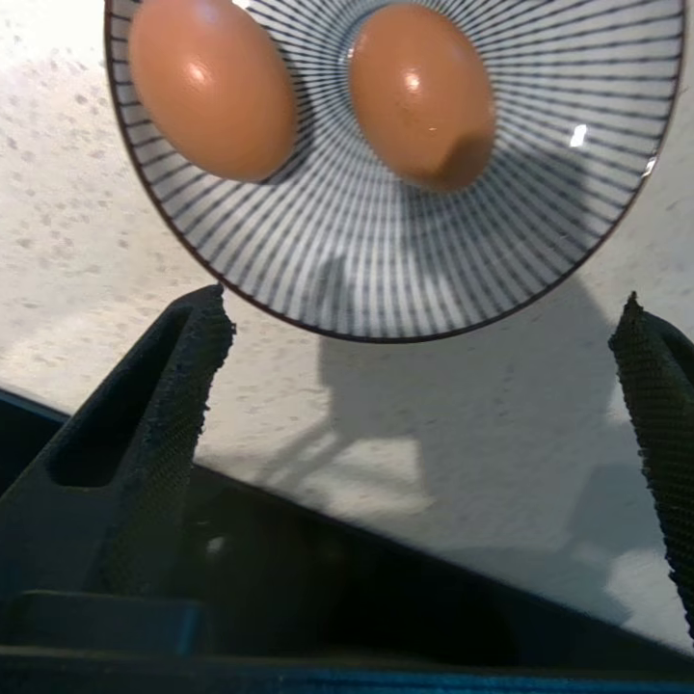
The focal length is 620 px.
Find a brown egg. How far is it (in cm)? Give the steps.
Position in the image: (211, 78)
Edges: (136, 90), (291, 90)
Size in pixels = 291 - 136 = 155 px
Real size ~ 4.7 cm
Distance from the camera = focal length * real size / size in pixels = 620 * 4.7 / 155 = 18.8 cm
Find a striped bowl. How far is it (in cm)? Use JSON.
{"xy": [379, 261], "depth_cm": 23.8}
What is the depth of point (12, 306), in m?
0.241
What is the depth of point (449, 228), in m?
0.239
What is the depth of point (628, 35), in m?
0.209
